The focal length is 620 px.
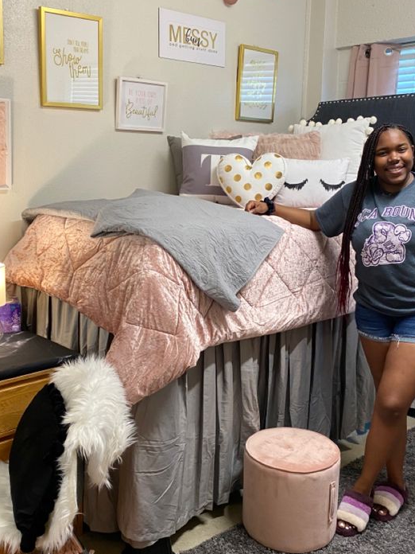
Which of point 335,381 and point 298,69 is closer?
point 335,381

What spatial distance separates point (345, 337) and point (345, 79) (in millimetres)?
1775

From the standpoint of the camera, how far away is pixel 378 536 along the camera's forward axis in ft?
6.97

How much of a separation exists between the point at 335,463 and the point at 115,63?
197 centimetres

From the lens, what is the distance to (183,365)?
1.82 meters

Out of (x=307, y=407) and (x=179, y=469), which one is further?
(x=307, y=407)

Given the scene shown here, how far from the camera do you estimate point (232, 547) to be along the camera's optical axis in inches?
80.3

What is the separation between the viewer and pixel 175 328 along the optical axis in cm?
179

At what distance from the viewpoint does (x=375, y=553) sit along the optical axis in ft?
6.67

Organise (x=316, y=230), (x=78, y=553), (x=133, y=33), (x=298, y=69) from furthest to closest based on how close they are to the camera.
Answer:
(x=298, y=69) → (x=133, y=33) → (x=316, y=230) → (x=78, y=553)

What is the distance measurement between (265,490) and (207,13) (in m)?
2.35

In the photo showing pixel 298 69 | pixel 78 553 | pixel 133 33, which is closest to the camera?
pixel 78 553

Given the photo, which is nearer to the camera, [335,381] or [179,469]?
[179,469]

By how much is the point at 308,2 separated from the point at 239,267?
2330 mm

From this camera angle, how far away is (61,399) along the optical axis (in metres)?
1.43

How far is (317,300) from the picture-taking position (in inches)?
93.7

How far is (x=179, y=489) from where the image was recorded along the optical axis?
1998mm

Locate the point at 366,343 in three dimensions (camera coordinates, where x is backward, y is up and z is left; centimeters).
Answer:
(-227, -24, -58)

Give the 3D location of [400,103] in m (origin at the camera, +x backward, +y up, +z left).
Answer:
(-3.14, 0.88, -0.97)

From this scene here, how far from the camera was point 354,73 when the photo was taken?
3.61 m

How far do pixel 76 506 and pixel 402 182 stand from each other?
1.49 m

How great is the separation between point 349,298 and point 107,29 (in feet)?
5.24

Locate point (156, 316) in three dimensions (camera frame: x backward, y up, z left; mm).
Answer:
(-1776, -114, 148)
